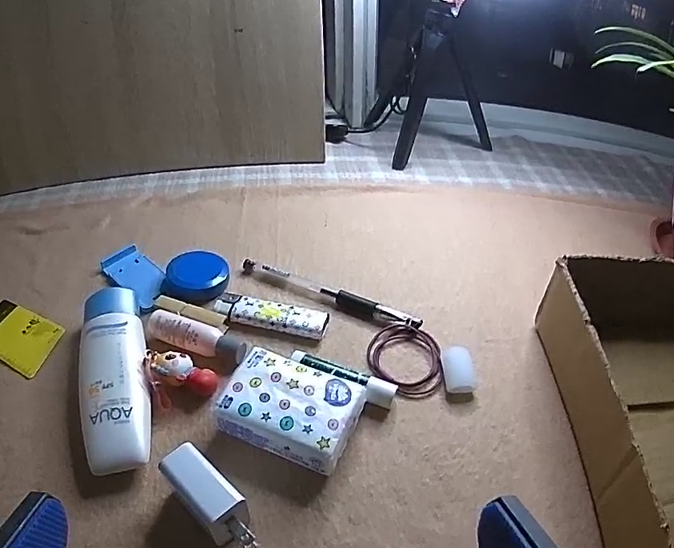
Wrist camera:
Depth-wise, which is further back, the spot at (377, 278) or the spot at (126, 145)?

The spot at (126, 145)

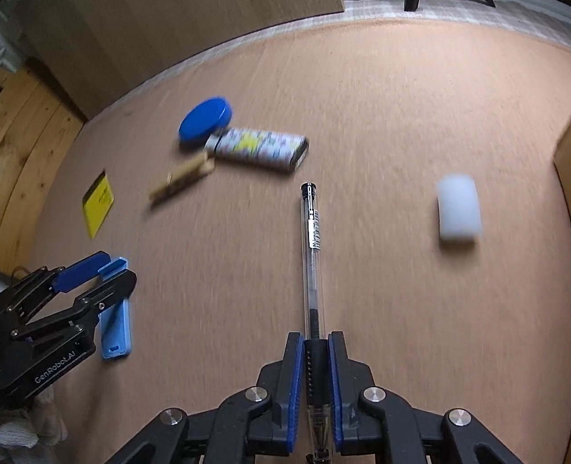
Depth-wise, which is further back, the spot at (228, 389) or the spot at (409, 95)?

The spot at (409, 95)

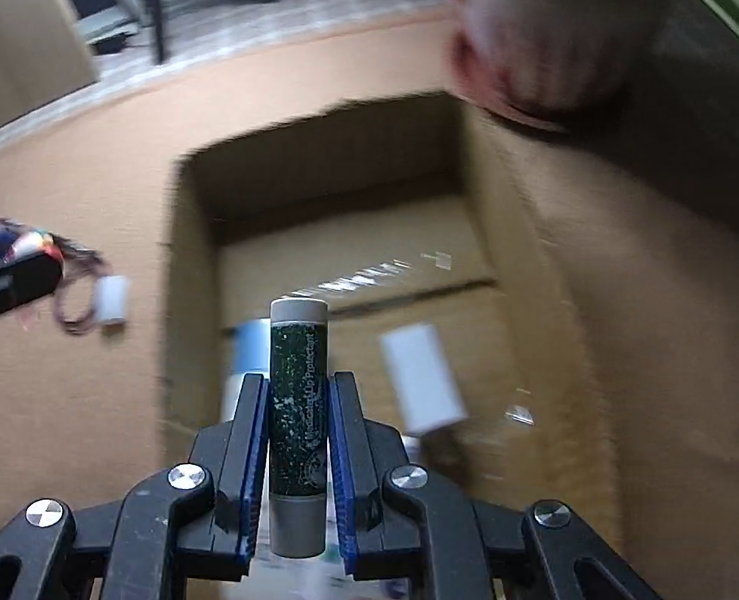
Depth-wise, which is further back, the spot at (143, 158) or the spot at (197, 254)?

The spot at (143, 158)

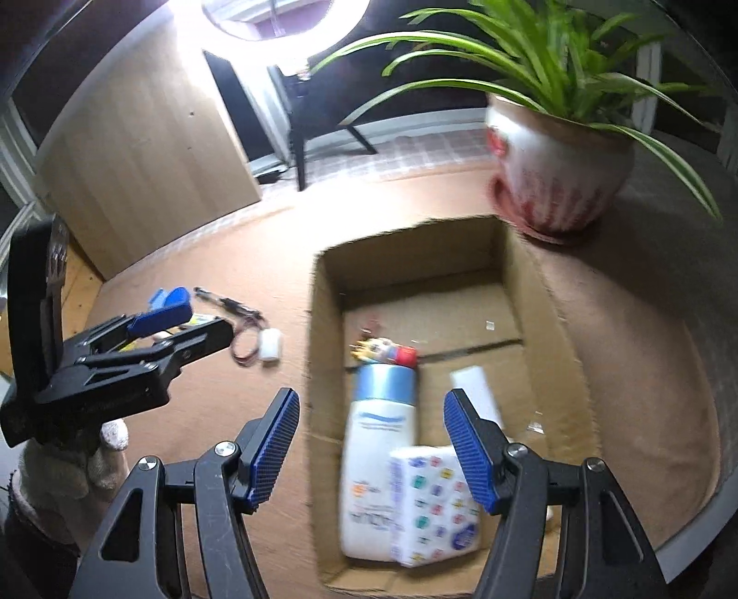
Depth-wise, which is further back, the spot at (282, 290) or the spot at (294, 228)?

The spot at (294, 228)

